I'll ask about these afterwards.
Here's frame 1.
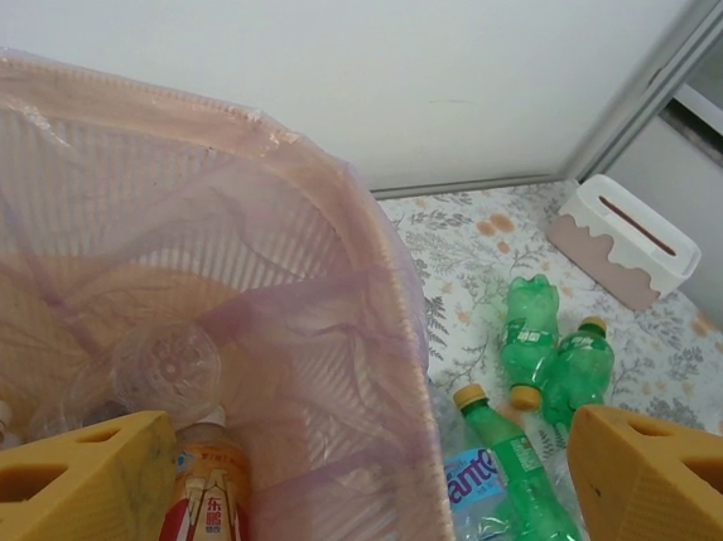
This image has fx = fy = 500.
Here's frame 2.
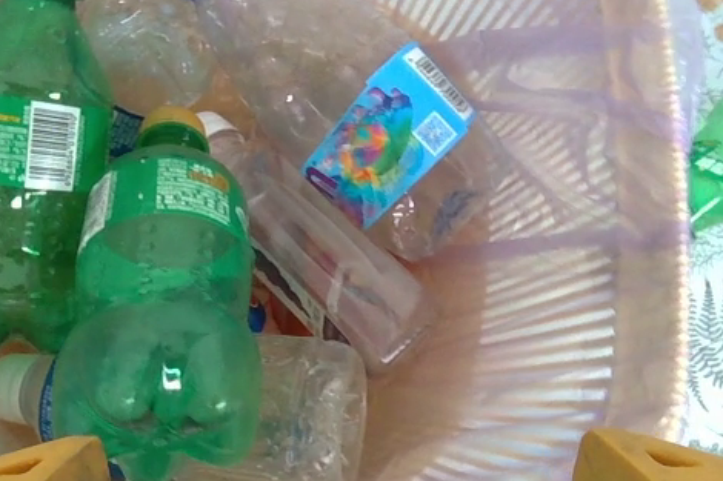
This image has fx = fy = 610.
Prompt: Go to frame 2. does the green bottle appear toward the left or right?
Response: left

